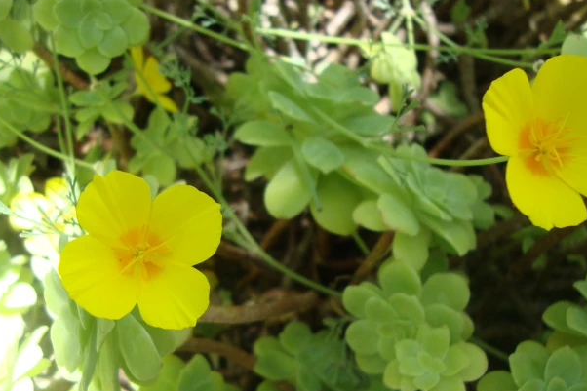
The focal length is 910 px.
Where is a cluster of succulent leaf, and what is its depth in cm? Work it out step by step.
Pixel: (349, 161)
Edges: (228, 85), (474, 241)
Apparent span = √((474 - 228)² + (241 - 85)²) = 291 px
True span ≈ 10.2 cm
Distance = focal length × true span / apparent span = 910 × 10.2 / 291 = 31.9 cm
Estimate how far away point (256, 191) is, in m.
0.393
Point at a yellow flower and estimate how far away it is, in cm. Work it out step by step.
Pixel: (561, 140)
Edges: (541, 66), (586, 218)
Apparent span = √((586 - 541)² + (218 - 66)²) = 159 px
True span ≈ 4.9 cm
Distance = focal length × true span / apparent span = 910 × 4.9 / 159 = 28.0 cm
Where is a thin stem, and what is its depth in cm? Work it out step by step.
Pixel: (419, 48)
Edges: (255, 30), (557, 51)
Apparent span = √((557 - 255)² + (51 - 30)²) = 303 px
True span ≈ 11.1 cm
Distance = focal length × true span / apparent span = 910 × 11.1 / 303 = 33.3 cm
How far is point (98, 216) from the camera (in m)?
0.271
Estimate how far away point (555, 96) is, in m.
0.284
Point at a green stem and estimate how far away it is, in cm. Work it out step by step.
Pixel: (235, 217)
Edges: (106, 100), (340, 295)
Apparent span = √((340 - 106)² + (295 - 100)²) = 305 px
True span ≈ 11.1 cm
Distance = focal length × true span / apparent span = 910 × 11.1 / 305 = 33.1 cm
